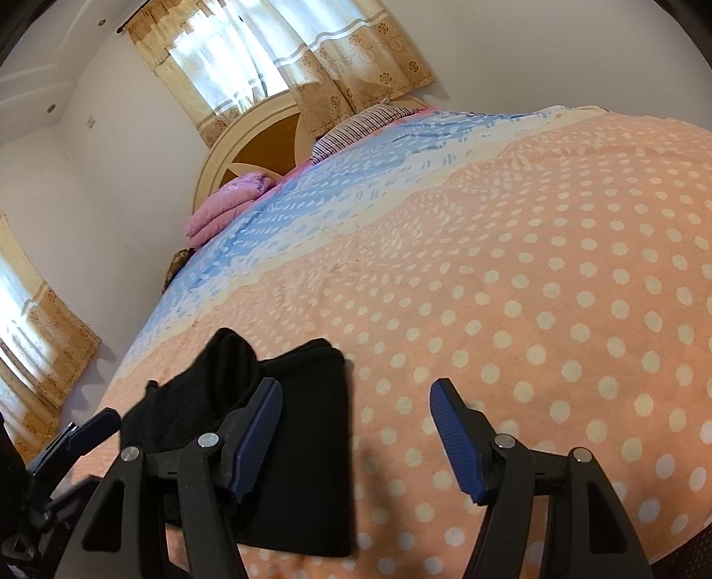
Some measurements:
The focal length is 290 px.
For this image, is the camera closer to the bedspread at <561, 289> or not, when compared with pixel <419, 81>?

yes

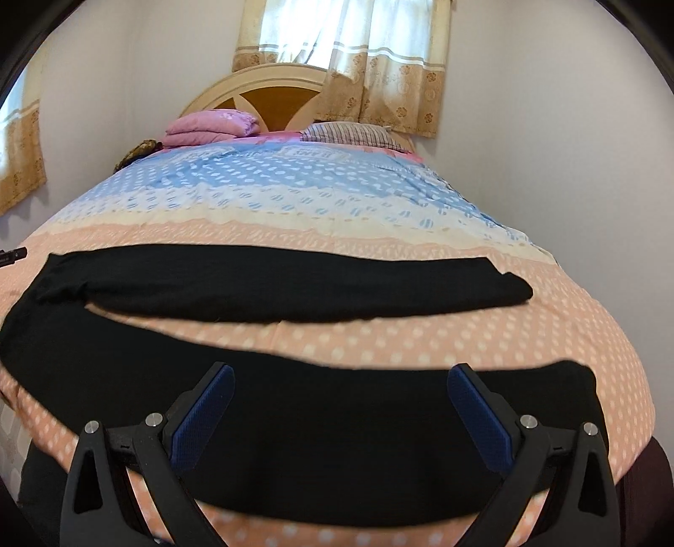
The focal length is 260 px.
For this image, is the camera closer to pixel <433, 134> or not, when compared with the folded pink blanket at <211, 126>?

no

